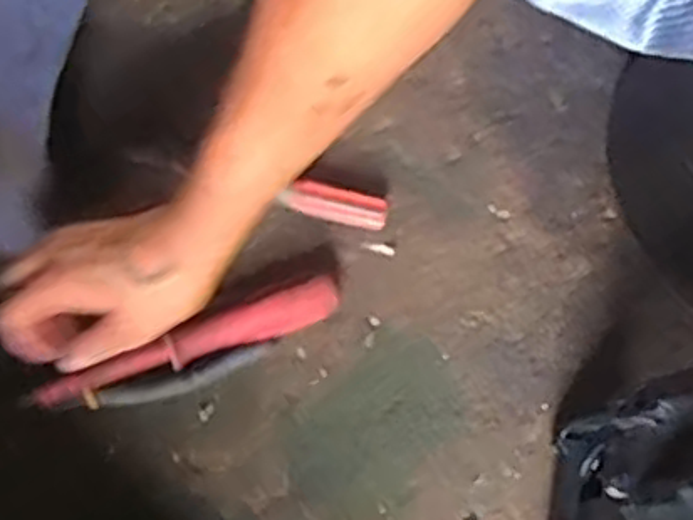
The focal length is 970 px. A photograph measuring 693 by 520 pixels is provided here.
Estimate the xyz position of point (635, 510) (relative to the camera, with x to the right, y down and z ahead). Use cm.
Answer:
(14.8, 12.9, 50.0)

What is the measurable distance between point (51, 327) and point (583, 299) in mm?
347

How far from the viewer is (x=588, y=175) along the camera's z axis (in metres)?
0.695

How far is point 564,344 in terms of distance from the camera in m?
0.646

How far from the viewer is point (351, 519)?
599 millimetres

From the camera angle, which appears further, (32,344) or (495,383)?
(495,383)

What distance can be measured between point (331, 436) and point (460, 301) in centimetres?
12.7

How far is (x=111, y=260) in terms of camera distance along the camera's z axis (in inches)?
20.14

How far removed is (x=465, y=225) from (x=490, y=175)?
0.144 feet

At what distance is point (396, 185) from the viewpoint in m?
0.682

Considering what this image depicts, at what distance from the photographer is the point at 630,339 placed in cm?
65.1

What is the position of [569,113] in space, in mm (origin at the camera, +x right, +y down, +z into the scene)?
(164, -108, 716)

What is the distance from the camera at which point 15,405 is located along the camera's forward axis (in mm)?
597

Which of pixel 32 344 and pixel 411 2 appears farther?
pixel 32 344

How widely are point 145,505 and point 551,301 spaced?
29.8 centimetres

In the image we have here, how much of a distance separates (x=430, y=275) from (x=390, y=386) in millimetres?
82

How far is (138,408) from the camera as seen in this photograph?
0.610m

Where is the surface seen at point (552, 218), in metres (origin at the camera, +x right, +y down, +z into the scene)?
(0.145, -0.029, 0.682)

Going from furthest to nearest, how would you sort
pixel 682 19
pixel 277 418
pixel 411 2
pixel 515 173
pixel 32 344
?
1. pixel 515 173
2. pixel 277 418
3. pixel 32 344
4. pixel 682 19
5. pixel 411 2

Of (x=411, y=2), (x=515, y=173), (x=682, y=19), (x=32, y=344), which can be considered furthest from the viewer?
(x=515, y=173)

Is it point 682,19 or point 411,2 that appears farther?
point 682,19

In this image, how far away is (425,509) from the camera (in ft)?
1.985

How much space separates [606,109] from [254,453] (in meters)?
0.359
